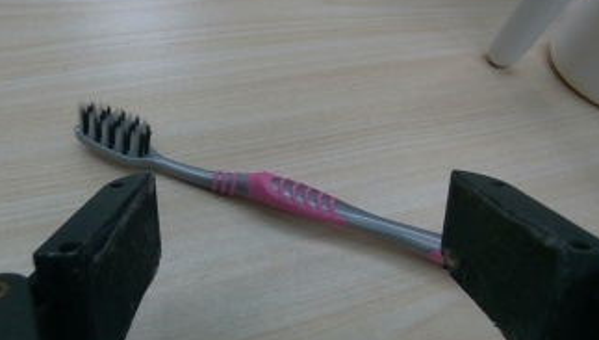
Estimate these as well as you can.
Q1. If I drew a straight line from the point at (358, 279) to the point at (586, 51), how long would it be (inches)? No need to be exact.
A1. 7 inches.

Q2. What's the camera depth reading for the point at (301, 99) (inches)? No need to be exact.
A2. 7 inches.

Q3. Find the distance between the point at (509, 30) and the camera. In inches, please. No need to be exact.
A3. 8 inches.

